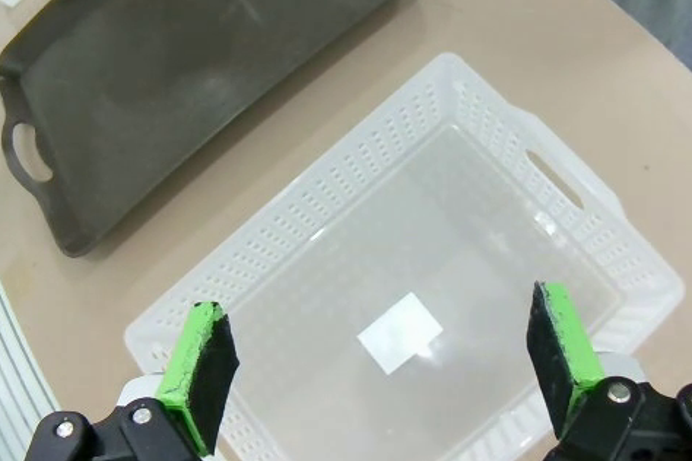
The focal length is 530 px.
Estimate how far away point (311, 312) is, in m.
0.377
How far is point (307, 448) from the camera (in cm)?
35.1
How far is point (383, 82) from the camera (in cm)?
42.0
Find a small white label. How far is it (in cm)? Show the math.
Position in the image: (400, 333)
Edge pixels: (376, 360), (431, 314)
Apparent size = sqrt((431 - 376)**2 + (360 - 314)**2) = 72 px
Real size ~ 5.1 cm
Distance = focal length * real size / apparent size = 530 * 5.1 / 72 = 37.5 cm
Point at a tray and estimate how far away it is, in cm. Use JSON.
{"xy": [168, 57], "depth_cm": 45.8}
